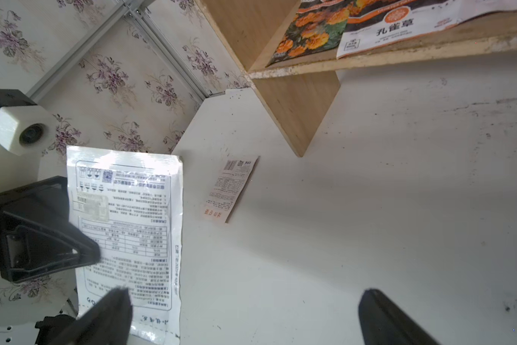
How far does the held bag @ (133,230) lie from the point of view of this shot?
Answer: 7.9 inches
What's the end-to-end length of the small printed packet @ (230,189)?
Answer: 6.4 inches
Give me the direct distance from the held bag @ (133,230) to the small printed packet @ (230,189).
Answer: 16.0 inches
